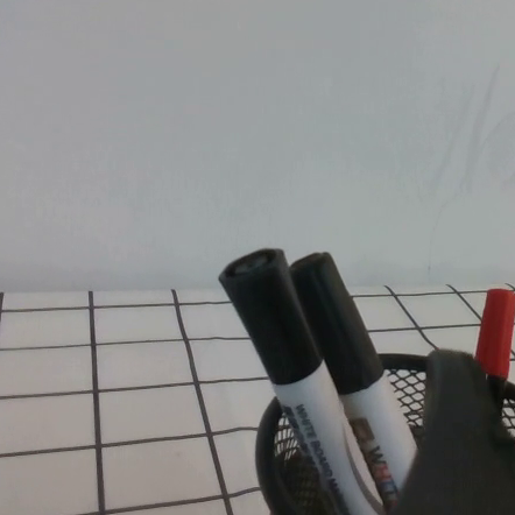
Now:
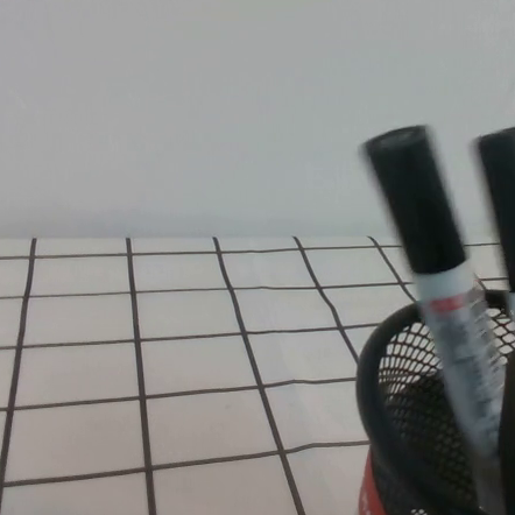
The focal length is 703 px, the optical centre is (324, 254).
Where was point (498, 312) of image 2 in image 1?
[405, 372]
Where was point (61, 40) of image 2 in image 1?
[29, 112]
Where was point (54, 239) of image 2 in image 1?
[20, 293]
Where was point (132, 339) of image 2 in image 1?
[90, 390]
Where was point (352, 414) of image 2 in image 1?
hidden
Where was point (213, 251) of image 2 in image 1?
[171, 303]
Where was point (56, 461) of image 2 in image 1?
[17, 507]
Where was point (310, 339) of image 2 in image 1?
[258, 388]
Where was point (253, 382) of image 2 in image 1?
[202, 430]
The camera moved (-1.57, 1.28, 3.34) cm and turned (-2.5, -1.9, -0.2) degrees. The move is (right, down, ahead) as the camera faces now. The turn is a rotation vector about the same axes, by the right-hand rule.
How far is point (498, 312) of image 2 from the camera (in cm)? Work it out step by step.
Same point in image 1: (405, 372)
Lens distortion: small
With the camera's turn undone = (405, 372) rotated by (2.5, 1.9, 0.2) degrees = (428, 341)
Shift in x = 428 - 498 = -70 px
Pixels from centre = 428 - 324 = 104 px
Depth = (focal length · move right - pixels from centre · move ahead) / shift = (703 · (-1.57) - 104 · 3.34) / (-70) = (-1103.71 - 347.36) / (-70) = -1451.07 / (-70) = 20.7 cm
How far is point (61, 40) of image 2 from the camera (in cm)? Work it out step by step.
Same point in image 1: (29, 112)
Lens distortion: small
With the camera's turn undone = (29, 112) rotated by (2.5, 1.9, 0.2) degrees = (54, 81)
Shift in y = 81 - 40 = 41 px
Pixels from centre = 81 - 254 = -173 px
Depth = (focal length · move down - pixels from centre · move ahead) / shift = (703 · 1.28 - (-173) · 3.34) / 41 = (899.84 - (-577.82)) / 41 = 1477.66 / 41 = 36.0 cm
